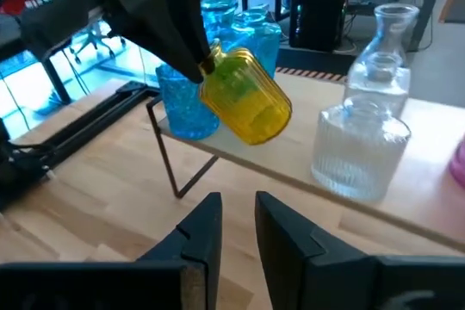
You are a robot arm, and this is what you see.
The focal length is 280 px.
The vertical direction in the image that takes the gripper away from the yellow vase at 242,95 is down.
Side of the yellow vase at 242,95 the gripper is on (as seen in the image): left
